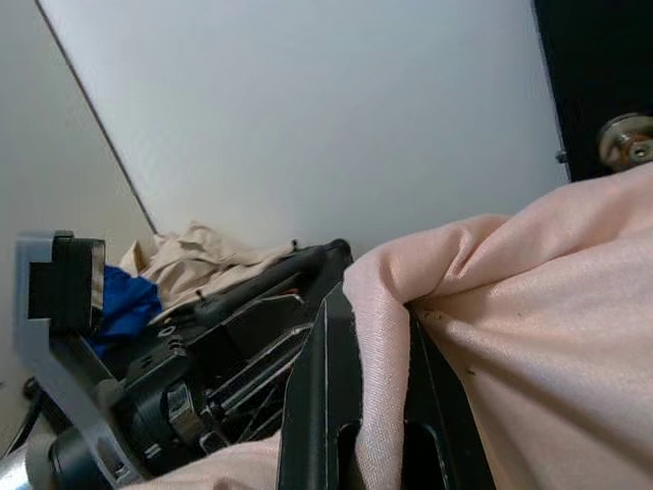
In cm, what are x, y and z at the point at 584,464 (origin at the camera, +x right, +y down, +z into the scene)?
(4.8, 4.2, 7.8)

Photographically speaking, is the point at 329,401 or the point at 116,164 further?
the point at 116,164

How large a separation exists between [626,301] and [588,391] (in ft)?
0.06

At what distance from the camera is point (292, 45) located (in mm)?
645

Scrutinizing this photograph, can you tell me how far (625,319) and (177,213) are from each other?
2.877 feet

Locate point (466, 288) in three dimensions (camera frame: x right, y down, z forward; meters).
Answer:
(0.031, 0.011, 0.092)

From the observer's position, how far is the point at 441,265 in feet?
0.29

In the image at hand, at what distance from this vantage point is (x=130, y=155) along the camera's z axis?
86.7cm

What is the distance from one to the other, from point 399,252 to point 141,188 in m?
0.90

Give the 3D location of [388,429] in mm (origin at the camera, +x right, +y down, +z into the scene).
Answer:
(9, 28, 61)

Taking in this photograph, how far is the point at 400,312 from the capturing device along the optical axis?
7.5 centimetres

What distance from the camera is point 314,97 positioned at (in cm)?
66.5

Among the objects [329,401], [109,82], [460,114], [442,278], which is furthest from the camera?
[109,82]

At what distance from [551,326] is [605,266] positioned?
15mm

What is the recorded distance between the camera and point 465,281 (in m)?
0.09

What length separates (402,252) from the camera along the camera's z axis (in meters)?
0.09

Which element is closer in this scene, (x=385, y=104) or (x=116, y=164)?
(x=385, y=104)

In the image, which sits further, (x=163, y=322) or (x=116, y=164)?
(x=116, y=164)

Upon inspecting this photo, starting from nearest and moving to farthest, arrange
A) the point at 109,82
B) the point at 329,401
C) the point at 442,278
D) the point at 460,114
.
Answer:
1. the point at 329,401
2. the point at 442,278
3. the point at 460,114
4. the point at 109,82

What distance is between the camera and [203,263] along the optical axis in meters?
0.80

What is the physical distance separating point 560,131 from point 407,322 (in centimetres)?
51.7

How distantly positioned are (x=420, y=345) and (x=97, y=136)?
0.95 meters

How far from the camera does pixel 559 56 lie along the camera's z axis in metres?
0.47
